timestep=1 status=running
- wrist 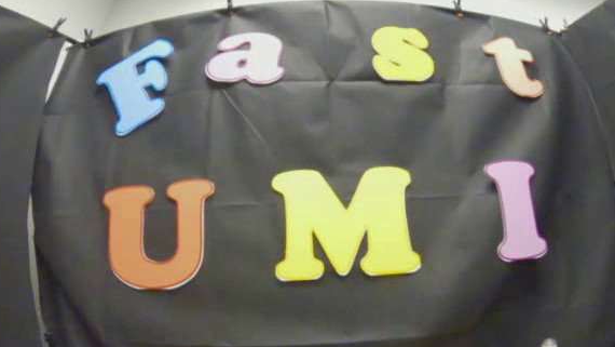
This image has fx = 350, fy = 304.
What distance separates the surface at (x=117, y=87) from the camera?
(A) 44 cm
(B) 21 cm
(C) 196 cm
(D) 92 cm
D
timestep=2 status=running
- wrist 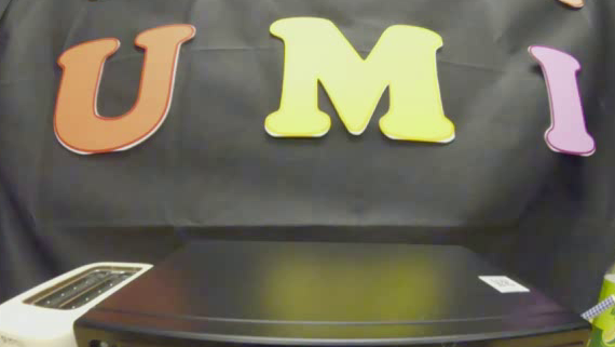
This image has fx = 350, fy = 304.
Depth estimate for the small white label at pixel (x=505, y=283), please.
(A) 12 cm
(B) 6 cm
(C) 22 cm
C
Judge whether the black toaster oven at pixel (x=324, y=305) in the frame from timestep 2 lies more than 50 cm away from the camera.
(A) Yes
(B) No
B
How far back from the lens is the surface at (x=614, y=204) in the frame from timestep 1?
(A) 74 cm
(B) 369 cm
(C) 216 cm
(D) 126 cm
A
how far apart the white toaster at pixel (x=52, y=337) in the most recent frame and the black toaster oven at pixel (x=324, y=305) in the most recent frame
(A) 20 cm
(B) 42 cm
A
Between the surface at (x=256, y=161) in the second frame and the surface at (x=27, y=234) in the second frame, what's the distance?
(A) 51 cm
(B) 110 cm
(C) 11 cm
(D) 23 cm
A
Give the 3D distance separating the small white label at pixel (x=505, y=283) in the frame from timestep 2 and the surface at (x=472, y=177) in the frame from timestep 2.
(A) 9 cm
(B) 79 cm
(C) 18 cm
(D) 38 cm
D
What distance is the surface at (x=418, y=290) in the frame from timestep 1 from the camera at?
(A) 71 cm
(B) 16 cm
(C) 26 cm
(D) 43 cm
A
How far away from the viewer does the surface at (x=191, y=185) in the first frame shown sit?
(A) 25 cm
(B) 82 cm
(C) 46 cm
B
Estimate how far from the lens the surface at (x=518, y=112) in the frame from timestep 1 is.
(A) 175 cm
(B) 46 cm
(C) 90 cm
C
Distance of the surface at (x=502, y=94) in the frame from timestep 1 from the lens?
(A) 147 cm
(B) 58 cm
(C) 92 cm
C
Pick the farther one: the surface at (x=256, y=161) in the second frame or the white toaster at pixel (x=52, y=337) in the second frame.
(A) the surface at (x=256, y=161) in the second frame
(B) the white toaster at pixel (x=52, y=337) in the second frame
A
